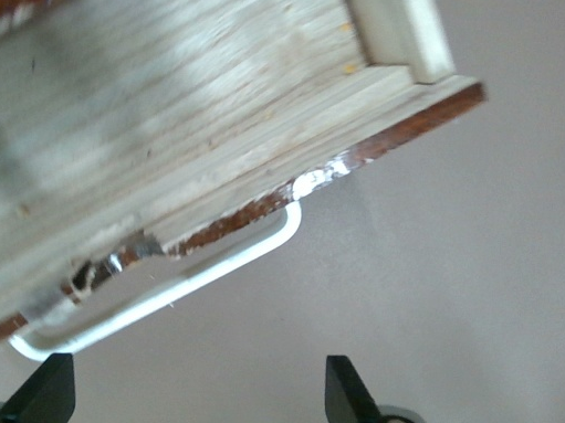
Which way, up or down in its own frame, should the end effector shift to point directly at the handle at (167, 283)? Up.
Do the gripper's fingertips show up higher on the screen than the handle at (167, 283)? No.
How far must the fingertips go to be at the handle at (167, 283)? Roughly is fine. 0.07 m.
